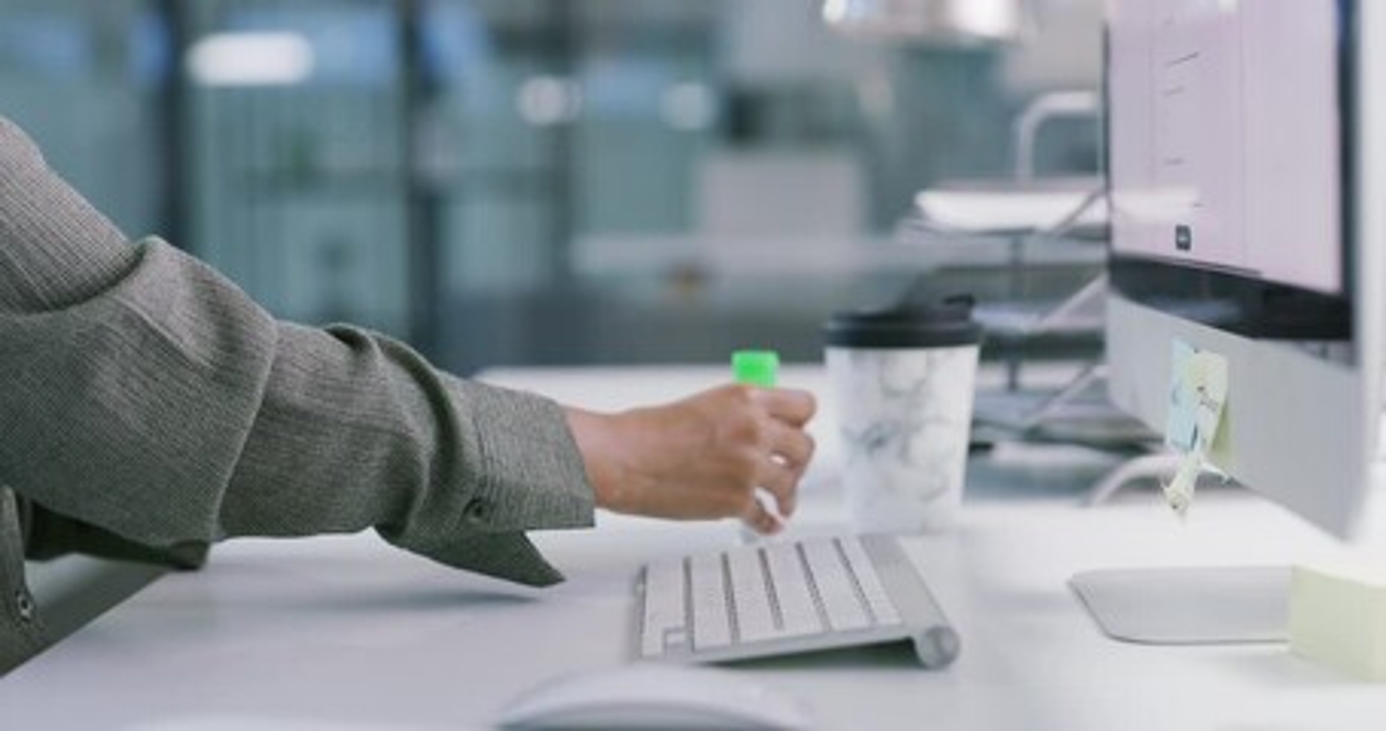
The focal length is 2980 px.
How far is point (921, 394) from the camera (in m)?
1.620
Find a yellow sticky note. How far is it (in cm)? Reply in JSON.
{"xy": [1192, 415], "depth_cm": 139.8}
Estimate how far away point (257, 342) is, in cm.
131.8
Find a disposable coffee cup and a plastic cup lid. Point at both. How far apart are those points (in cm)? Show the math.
Disposable coffee cup: at (903, 409), depth ≈ 162.1 cm
Plastic cup lid: at (906, 324), depth ≈ 162.3 cm
Gap across the image ≈ 4.6 cm
Depth gap = 162.3 - 162.1 = 0.2 cm
Total distance = √(gap across the image² + depth gap²) = √(4.6² + 0.2²) = 4.6 cm
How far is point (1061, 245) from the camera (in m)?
1.903
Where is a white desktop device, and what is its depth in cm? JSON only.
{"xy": [790, 601], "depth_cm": 134.8}
